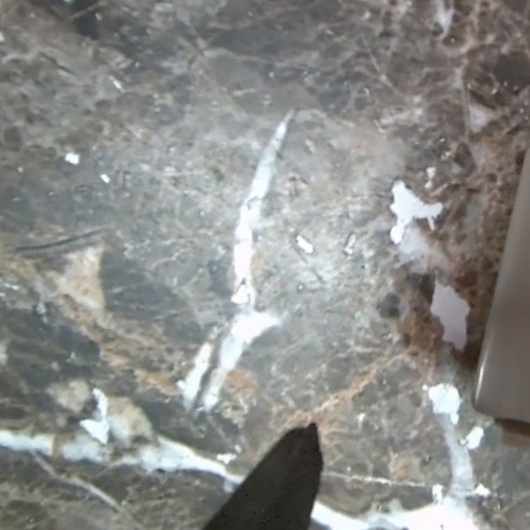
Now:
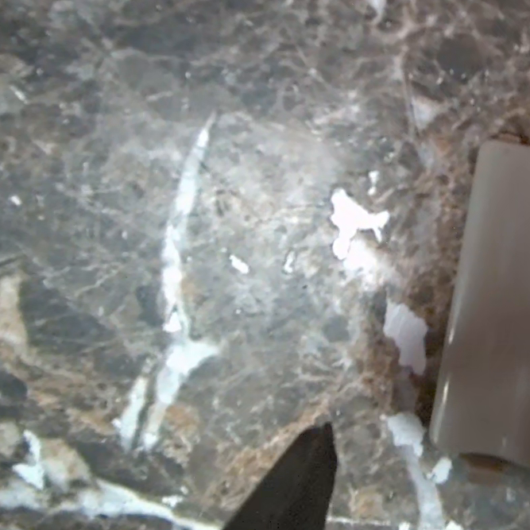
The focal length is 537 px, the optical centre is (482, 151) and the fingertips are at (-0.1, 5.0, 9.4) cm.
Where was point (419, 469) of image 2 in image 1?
[454, 435]
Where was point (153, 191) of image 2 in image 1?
[232, 175]
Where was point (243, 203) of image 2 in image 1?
[312, 190]
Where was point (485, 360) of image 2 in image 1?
[522, 338]
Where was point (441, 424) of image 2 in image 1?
[480, 394]
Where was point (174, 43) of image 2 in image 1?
[261, 46]
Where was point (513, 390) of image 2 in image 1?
out of view
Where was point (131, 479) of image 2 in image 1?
[190, 437]
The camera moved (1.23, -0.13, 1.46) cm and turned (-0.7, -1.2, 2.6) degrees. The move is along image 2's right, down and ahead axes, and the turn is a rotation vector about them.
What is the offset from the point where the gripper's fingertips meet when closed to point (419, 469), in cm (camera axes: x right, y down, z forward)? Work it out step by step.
Match in image 1: (454, 435)
Lens distortion: small
With the camera's turn undone = (454, 435) rotated by (0.7, 1.2, -2.6) degrees = (478, 427)
Disparity in x = 478 − 419 = 59 px
Pixels from centre = 478 − 482 = -4 px
Depth = (focal length × move right − pixels from centre × move ahead) / disparity = (537 × 1.23 − (-4) × 1.46) / 59 = (660.51 − (-5.84)) / 59 = 666.35 / 59 = 11.3 cm
Right of the camera ≈ -1.3 cm
Down from the camera ≈ 6.3 cm
Offset = (right, down, depth) − fingertips = (-1.3, 6.3, 11.3) − (-0.1, 5.0, 9.4) = (-1.2, 1.3, 1.9) cm
Is that point where the fingertips would close? no
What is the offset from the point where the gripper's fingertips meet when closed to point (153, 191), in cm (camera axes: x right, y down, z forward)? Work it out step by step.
Match in image 1: (232, 175)
Lens distortion: small
With the camera's turn undone = (232, 175) rotated by (0.7, 1.2, -2.6) degrees = (247, 179)
Disparity in x = 247 − 153 = 94 px
Pixels from centre = 247 − 482 = -235 px
Depth = (focal length × move right − pixels from centre × move ahead) / disparity = (537 × 1.23 − (-235) × 1.46) / 94 = (660.51 − (-343.1)) / 94 = 1003.61 / 94 = 10.7 cm
Right of the camera = (x − centre x) × depth / focal length = (153 − 482) × 10.7 / 537 = -6.6 cm
Down from the camera = (y − centre y) × depth / focal length = (191 − 151) × 10.7 / 537 = 0.8 cm
Offset = (right, down, depth) − fingertips = (-6.6, 0.8, 10.7) − (-0.1, 5.0, 9.4) = (-6.5, -4.2, 1.3) cm
Is that point where the fingertips would close? no
